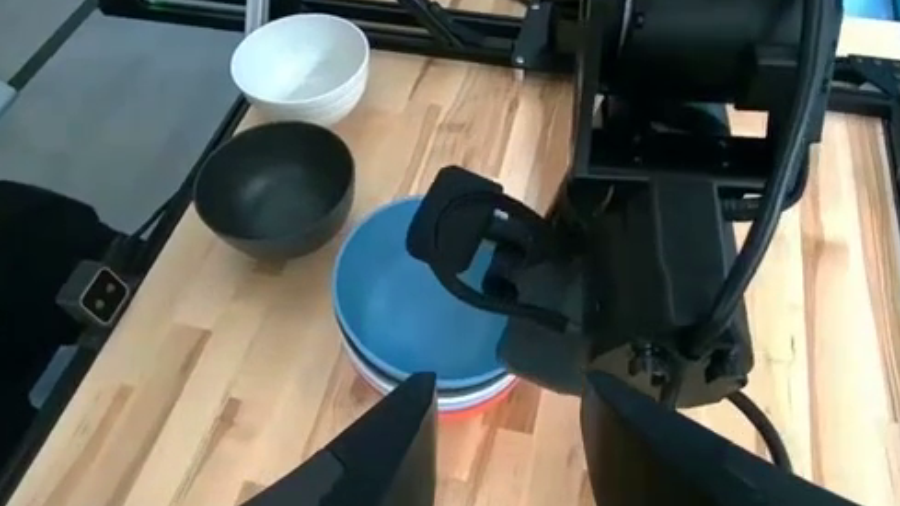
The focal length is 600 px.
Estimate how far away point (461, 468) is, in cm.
49.2
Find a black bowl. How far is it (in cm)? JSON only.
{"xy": [275, 181], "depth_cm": 61.2}
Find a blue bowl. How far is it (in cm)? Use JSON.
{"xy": [418, 332], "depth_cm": 45.6}
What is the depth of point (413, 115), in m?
0.711
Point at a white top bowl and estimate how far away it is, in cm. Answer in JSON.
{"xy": [299, 59], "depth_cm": 70.4}
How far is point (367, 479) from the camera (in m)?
0.066
